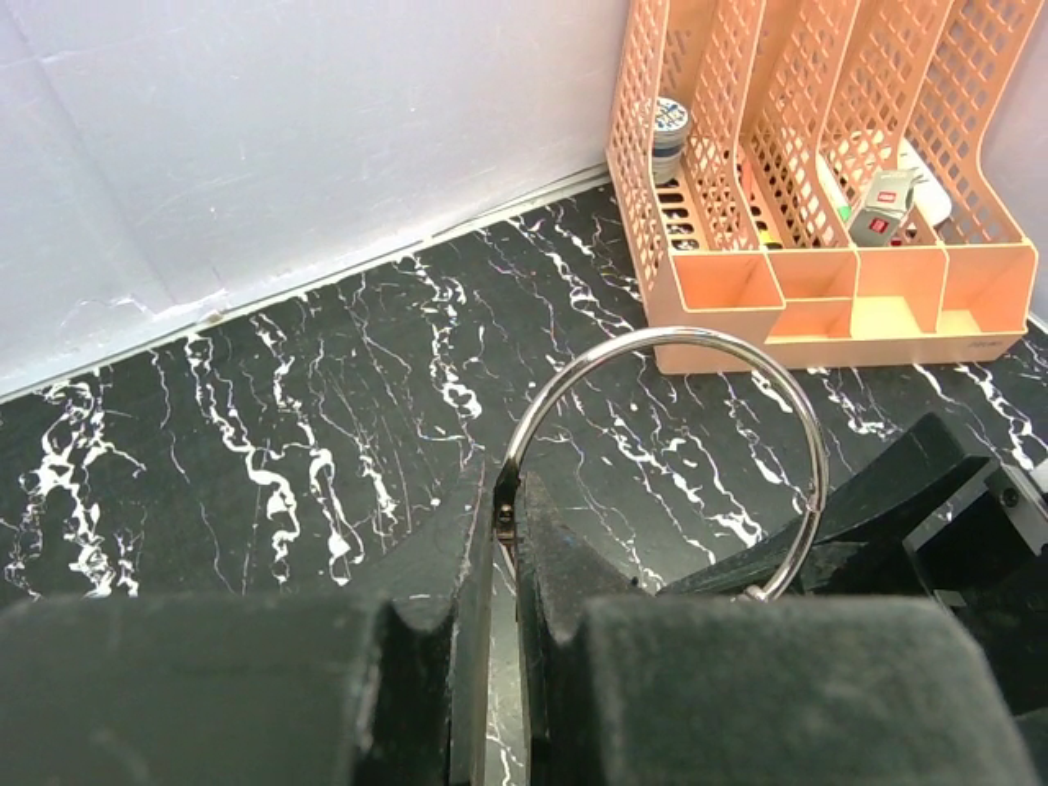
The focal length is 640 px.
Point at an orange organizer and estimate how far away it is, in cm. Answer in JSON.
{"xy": [809, 97], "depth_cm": 60.1}
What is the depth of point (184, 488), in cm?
50.3
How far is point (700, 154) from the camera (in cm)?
67.1
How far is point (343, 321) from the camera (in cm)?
59.7
